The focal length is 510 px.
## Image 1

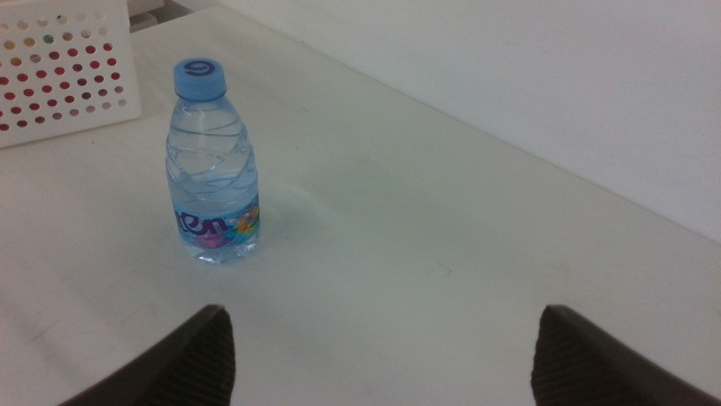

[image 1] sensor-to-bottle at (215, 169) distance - 0.357 metres
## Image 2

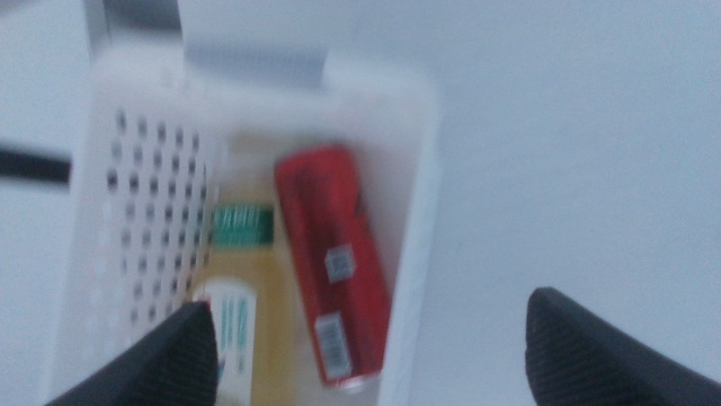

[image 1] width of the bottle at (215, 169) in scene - 0.062 metres
